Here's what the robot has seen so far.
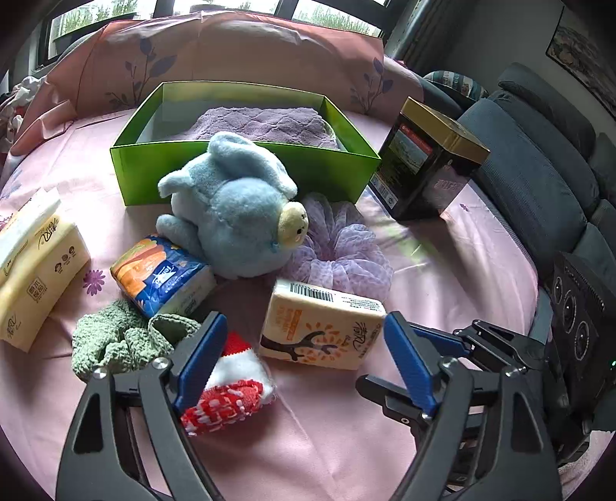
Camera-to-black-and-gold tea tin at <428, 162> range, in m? Roughly 0.236 meters
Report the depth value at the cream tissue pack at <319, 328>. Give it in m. Roughly 0.137 meters
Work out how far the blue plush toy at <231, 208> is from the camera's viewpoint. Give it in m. Roughly 0.133 meters
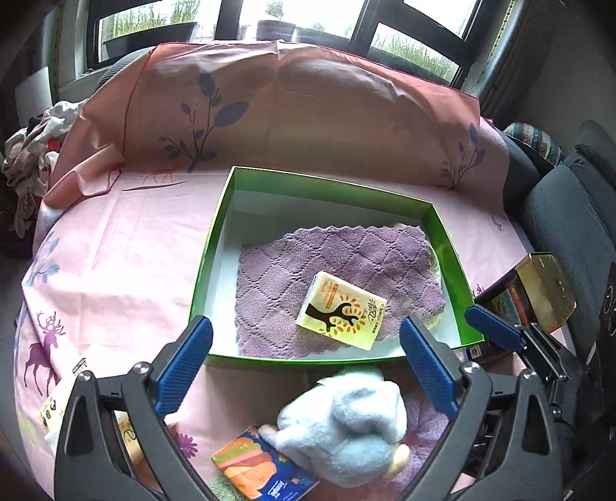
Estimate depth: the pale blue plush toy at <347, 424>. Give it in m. Roughly 0.116 meters
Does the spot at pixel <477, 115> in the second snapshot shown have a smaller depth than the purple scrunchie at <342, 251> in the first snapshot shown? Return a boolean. False
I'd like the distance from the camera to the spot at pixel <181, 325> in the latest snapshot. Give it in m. Roughly 0.202 meters
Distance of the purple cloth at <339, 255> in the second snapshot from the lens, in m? Roughly 0.250 meters
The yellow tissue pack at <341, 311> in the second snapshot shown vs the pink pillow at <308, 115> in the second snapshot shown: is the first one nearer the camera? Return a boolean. True
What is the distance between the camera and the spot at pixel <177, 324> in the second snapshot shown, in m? Roughly 0.201 meters
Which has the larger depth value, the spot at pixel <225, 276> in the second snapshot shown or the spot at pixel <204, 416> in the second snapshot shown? The spot at pixel <225, 276> in the second snapshot shown
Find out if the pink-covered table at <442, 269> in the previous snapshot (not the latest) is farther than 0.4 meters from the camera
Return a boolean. False
